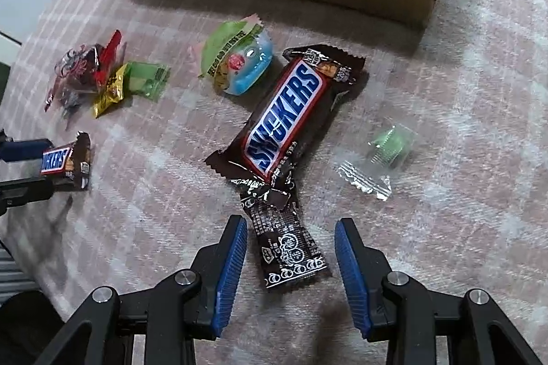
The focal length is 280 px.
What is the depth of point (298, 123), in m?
0.121
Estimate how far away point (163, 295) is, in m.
0.067
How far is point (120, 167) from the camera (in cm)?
16.2
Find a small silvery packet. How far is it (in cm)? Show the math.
Location: (368, 170)
Edges: (359, 189), (394, 122)
Size in the image = √((394 - 359)² + (189 - 122)²) = 76 px
True size ≈ 3.6 cm
Depth = focal length × true size / size in the image = 280 × 3.6 / 76 = 13.3 cm
